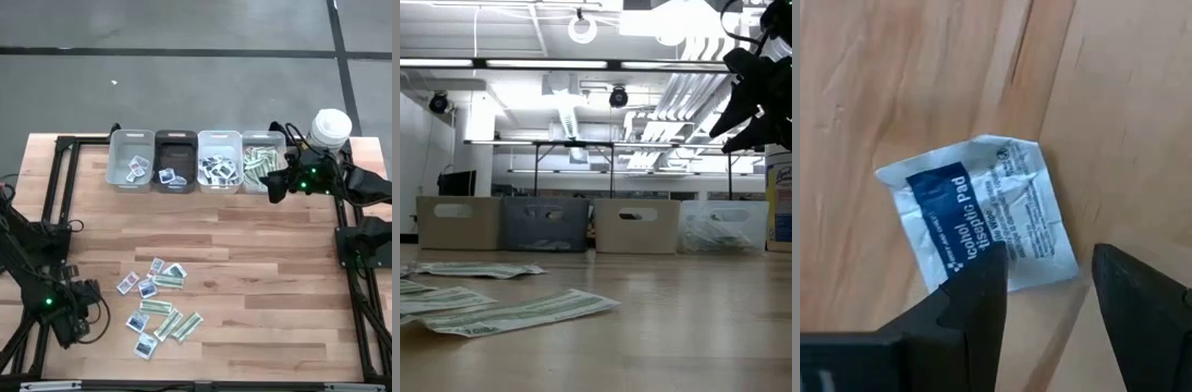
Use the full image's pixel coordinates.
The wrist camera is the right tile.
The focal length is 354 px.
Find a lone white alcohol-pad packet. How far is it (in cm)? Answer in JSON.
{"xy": [982, 222], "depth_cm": 11.5}
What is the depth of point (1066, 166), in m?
0.110
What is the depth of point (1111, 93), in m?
0.103
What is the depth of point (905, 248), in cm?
12.1
